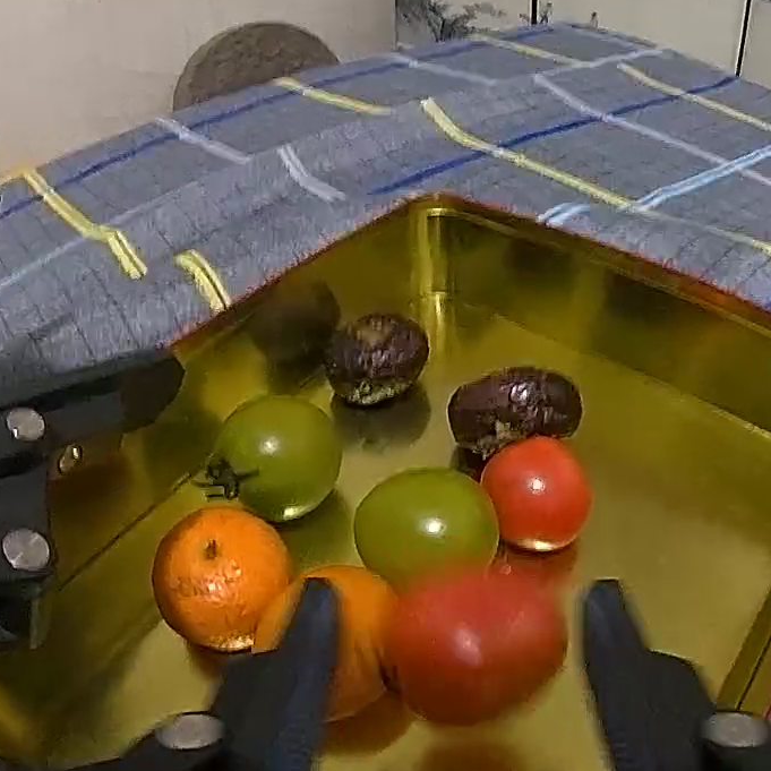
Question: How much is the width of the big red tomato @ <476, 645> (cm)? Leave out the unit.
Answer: 3.0

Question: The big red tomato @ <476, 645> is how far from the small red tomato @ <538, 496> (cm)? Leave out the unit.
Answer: 8.1

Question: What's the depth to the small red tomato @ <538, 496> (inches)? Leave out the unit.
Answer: 7.2

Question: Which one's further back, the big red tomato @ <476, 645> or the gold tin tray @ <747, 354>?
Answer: gold tin tray

